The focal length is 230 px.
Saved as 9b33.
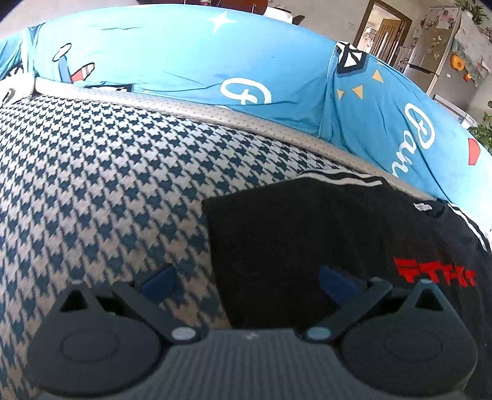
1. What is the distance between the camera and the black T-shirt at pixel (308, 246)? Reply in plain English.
The black T-shirt at pixel (308, 246) appears at a camera distance of 0.171 m.
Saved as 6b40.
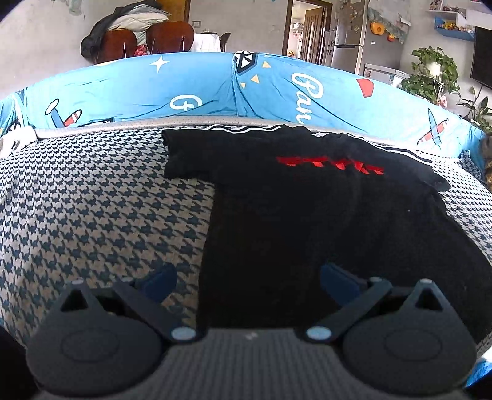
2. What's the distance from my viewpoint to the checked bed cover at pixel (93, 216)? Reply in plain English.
From the viewpoint of this photo, the checked bed cover at pixel (93, 216) is 0.232 m away.
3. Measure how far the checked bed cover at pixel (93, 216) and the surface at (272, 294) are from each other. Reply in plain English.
The vector from the checked bed cover at pixel (93, 216) to the surface at (272, 294) has a length of 0.226 m.
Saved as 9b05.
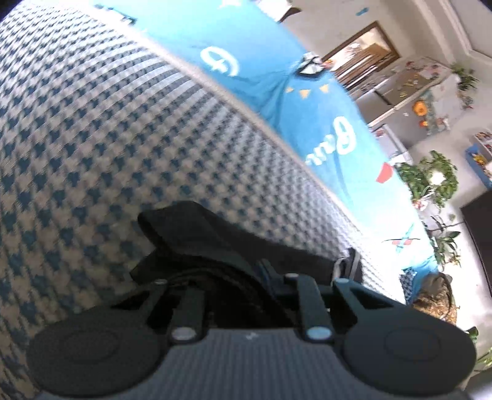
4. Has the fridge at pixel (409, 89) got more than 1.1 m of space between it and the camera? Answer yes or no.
Yes
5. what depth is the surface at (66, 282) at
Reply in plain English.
The depth of the surface at (66, 282) is 0.117 m.
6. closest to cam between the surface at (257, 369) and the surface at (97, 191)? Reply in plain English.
In the depth comparison of the surface at (257, 369) and the surface at (97, 191), the closer one is the surface at (257, 369).
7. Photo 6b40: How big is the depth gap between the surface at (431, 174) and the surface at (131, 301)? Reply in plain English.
How much farther the surface at (431, 174) is than the surface at (131, 301) from the camera: 0.321 m.
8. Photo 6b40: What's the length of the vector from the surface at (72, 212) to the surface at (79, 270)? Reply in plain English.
The real-world distance between the surface at (72, 212) and the surface at (79, 270) is approximately 0.104 m.
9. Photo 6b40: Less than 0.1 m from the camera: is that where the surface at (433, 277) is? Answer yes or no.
No
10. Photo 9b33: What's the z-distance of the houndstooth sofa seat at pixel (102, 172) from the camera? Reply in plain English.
The photo places the houndstooth sofa seat at pixel (102, 172) at a depth of 0.190 m.
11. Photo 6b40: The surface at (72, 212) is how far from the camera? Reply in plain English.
The estimated depth of the surface at (72, 212) from the camera is 0.230 m.
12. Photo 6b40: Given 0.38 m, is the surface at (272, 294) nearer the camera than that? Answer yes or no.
Yes
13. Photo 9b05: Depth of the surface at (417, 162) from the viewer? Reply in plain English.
Relative to the camera, the surface at (417, 162) sits at a depth of 1.923 m.
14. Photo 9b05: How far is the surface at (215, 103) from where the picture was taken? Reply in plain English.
From the lens, the surface at (215, 103) is about 0.347 m away.
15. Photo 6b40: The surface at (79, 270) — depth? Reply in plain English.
Along the camera's viewing axis, the surface at (79, 270) is 0.171 m out.
